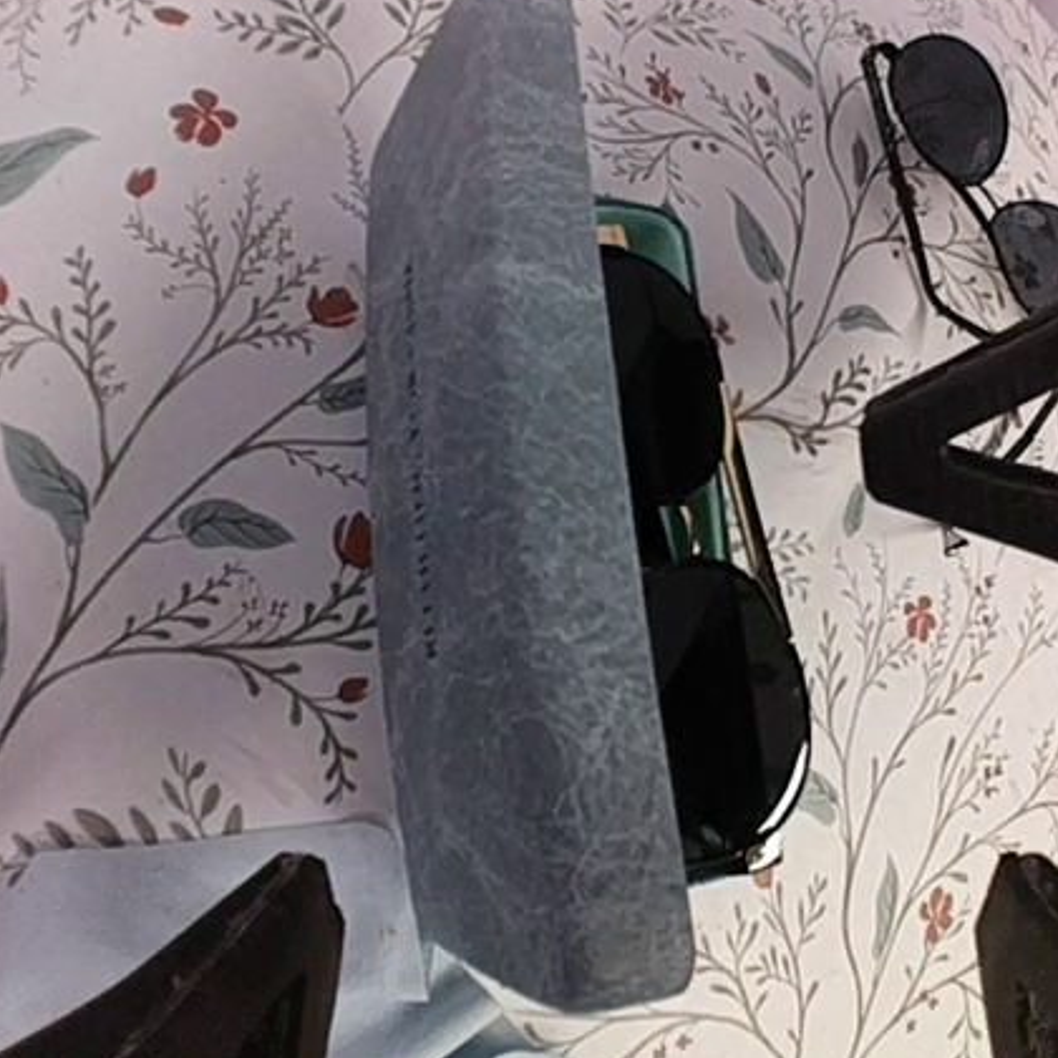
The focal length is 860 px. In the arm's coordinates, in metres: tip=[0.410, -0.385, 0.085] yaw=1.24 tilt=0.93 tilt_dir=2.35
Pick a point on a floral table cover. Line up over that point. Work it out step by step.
Floral table cover: at (137, 84)
Where the gripper would land: (660, 908)
Offset right in the picture ≈ -0.099 m
Offset up in the picture ≈ 0.163 m
Picture right, in the arm's axes = (cos(yaw), sin(yaw)) = (cos(1.24), sin(1.24)) = (0.325, 0.946)
Picture up, in the arm's axes = (-sin(yaw), cos(yaw)) = (-0.946, 0.325)
Move = offset right × picture right + offset up × picture up = -0.099 × (0.325, 0.946) + 0.163 × (-0.946, 0.325) = (-0.186, -0.041) m
Target = tip + move = (0.410, -0.385) + (-0.186, -0.041) = (0.224, -0.426) m
Length of the move = √((-0.186)² + (-0.041)²) = 0.190 m
Lined up to begin with (within 0.02 m)? 0.190 ≥ 0.02, so no
